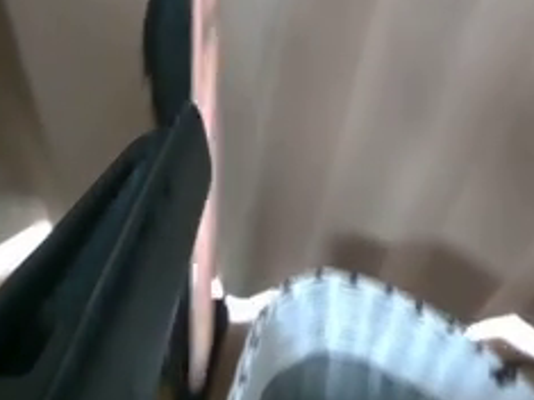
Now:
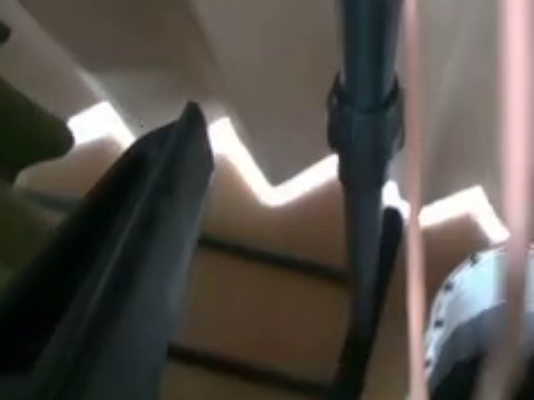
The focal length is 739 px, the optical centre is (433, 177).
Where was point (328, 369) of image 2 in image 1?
out of view
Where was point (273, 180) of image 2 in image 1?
hidden
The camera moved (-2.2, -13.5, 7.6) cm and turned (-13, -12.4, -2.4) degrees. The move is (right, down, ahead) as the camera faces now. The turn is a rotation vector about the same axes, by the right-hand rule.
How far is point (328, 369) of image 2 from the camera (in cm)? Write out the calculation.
In image 1: out of view, so can't triangulate
Depth by eye ≈ 103.1 cm
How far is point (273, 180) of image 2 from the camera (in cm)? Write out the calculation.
In image 1: hidden, so can't triangulate
Depth by eye ≈ 108.9 cm
